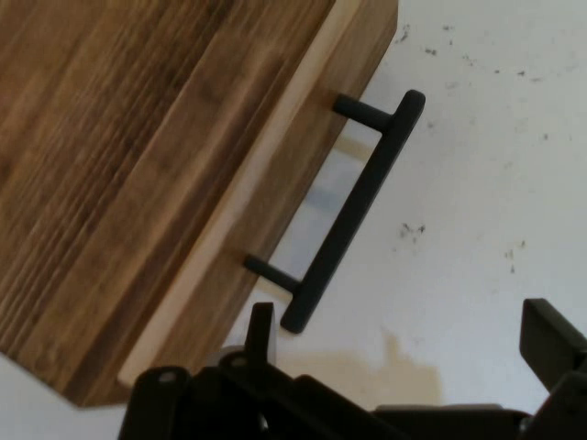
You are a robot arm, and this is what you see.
Which one is closer to the lens, the surface at (353, 265) or the surface at (49, 93), in this image?
=> the surface at (49, 93)
Looking at this photo, would you say the box at (138, 138) is nearer to the camera than the surface at (322, 130)? (yes/no)
=> yes
Depth estimate for the surface at (273, 41), please.
=> 32.6 cm
Tell me the distance from the camera to the surface at (432, 403).
=> 38.7 cm
